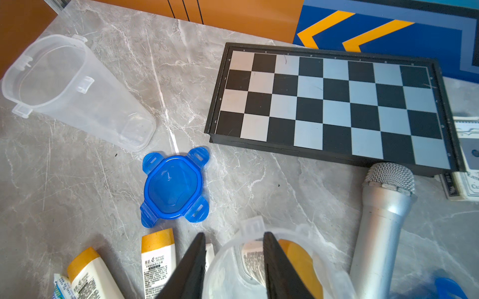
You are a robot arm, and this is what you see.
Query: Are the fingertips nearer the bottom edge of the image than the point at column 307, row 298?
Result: no
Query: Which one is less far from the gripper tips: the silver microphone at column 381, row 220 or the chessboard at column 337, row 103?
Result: silver microphone
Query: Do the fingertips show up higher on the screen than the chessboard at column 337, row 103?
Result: no
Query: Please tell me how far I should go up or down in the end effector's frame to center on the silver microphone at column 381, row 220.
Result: down 6.6 cm
